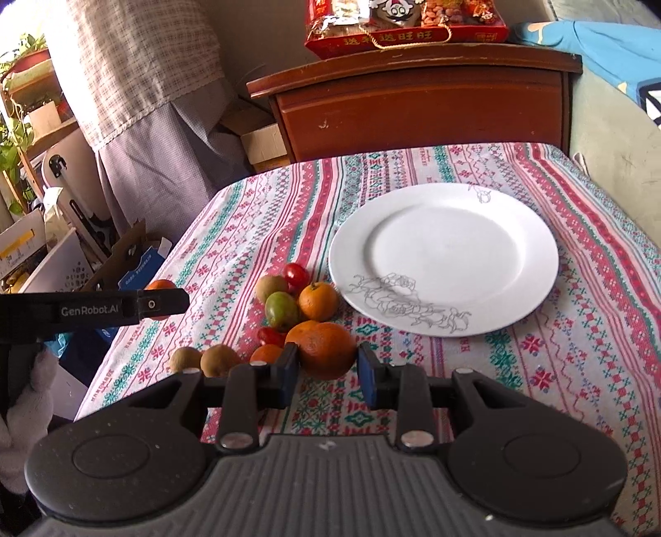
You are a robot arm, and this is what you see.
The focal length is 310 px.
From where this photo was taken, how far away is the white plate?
The depth is 247 millimetres.
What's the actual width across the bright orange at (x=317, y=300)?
Looks like 30 millimetres.
